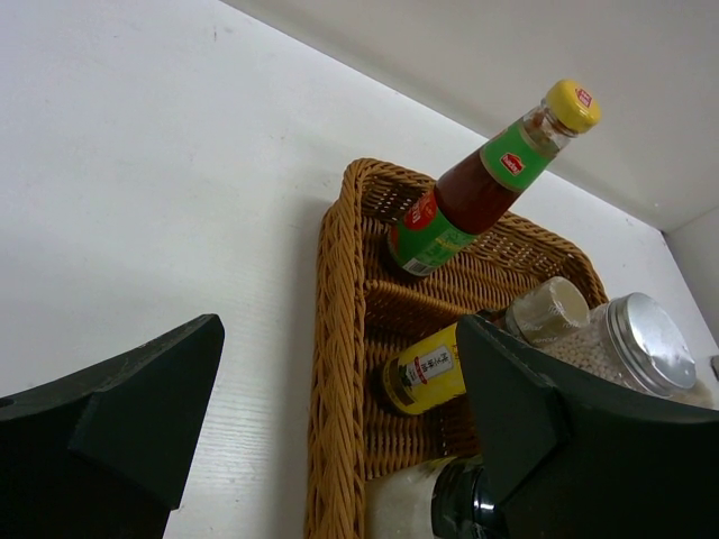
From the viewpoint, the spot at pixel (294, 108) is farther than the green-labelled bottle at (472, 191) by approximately 141 mm.
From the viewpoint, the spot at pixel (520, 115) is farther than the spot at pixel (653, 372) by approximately 391 mm.
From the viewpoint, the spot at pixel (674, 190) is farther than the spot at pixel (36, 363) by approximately 512 mm.
